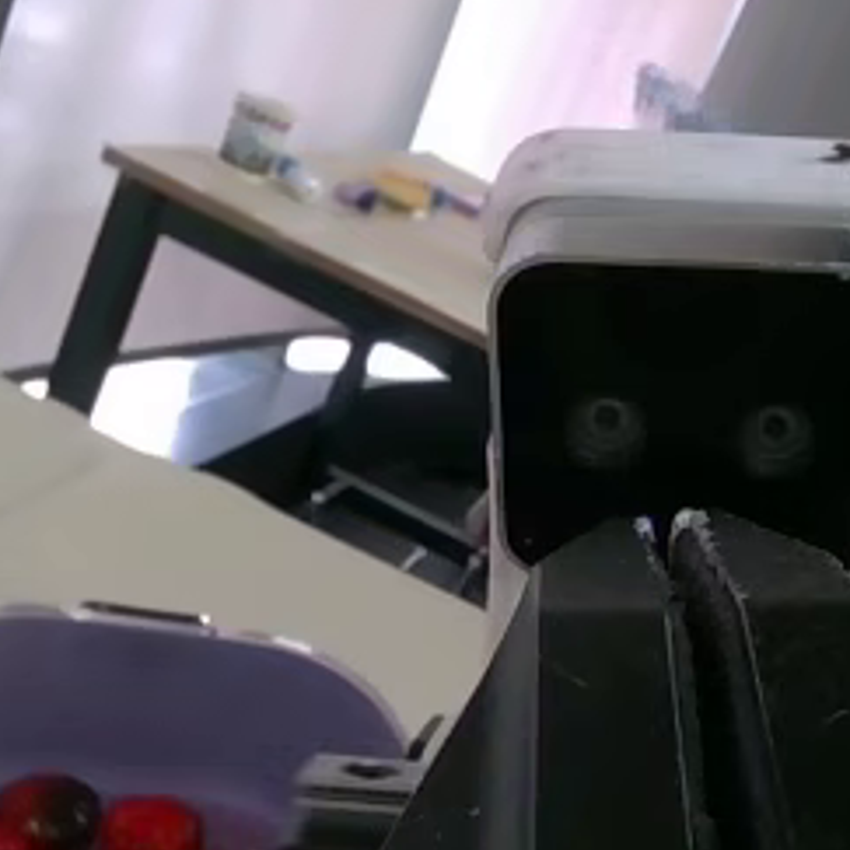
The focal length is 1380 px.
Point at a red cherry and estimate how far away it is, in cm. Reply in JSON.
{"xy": [152, 827], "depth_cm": 41.1}
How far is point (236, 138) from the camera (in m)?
1.540
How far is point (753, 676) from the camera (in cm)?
6.9
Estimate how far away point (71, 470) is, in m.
0.691
